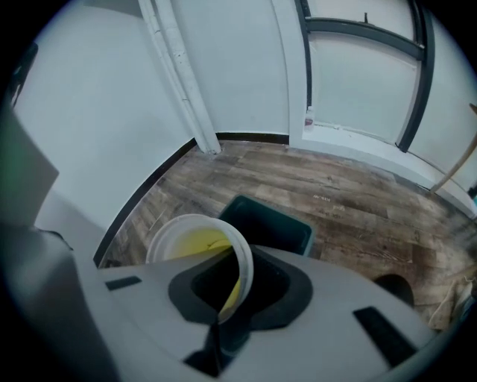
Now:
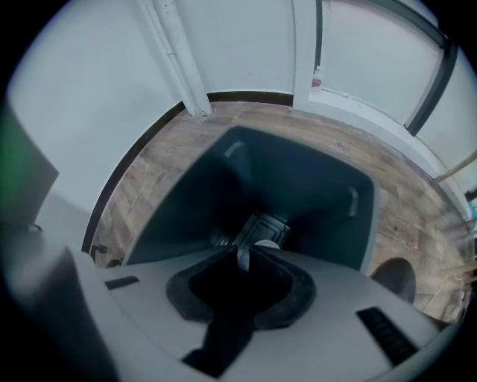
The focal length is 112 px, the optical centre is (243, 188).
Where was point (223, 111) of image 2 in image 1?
[230, 150]
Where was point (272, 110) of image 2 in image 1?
[271, 149]
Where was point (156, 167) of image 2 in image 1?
[173, 198]
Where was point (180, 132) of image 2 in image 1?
[194, 168]
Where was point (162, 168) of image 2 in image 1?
[178, 200]
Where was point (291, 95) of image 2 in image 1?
[287, 136]
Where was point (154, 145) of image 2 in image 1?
[170, 176]
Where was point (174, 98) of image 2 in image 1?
[187, 134]
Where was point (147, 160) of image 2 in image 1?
[165, 190]
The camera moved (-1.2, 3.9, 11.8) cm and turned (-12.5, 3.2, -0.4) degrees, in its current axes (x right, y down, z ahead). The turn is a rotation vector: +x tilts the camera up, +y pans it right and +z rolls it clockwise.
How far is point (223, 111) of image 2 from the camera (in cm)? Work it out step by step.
In image 1: (230, 150)
Lens distortion: too large to triangulate
Estimated depth ≈ 72.4 cm
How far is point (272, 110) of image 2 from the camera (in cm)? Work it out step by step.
In image 1: (271, 149)
Lens distortion: too large to triangulate
Estimated depth ≈ 62.9 cm
